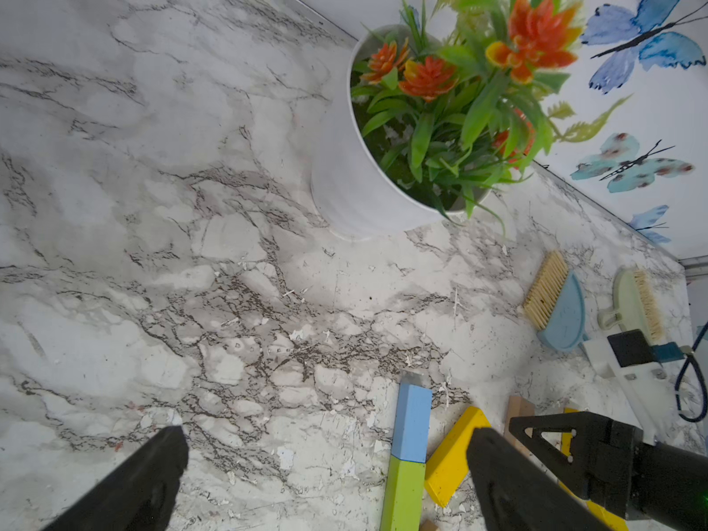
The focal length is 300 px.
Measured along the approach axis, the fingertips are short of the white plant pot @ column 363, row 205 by 14.6 centimetres.
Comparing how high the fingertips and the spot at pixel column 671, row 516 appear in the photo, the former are higher.
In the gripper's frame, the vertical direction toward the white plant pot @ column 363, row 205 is up.
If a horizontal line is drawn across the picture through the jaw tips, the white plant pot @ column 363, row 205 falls above it.
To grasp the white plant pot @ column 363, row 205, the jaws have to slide right.
